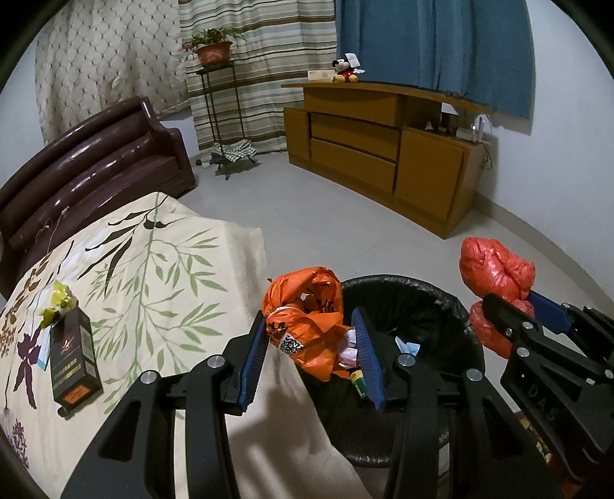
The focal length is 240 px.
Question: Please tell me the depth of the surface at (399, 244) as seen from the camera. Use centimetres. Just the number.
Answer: 107

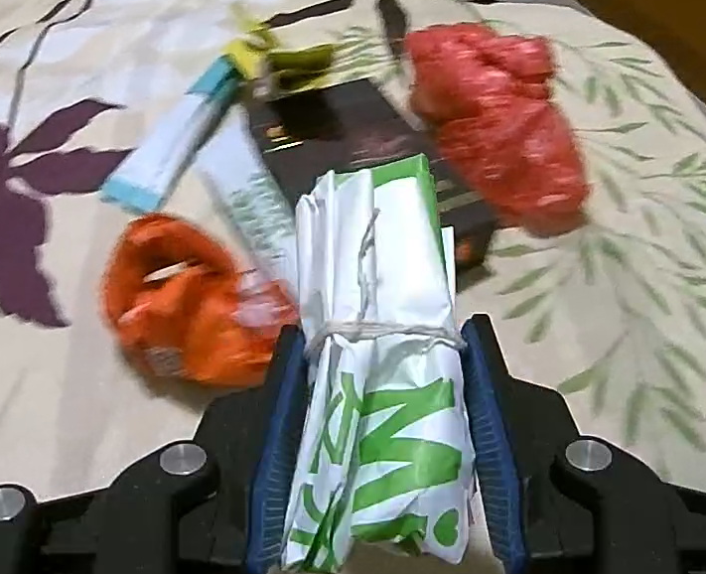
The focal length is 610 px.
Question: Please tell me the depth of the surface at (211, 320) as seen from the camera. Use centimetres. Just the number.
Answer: 16

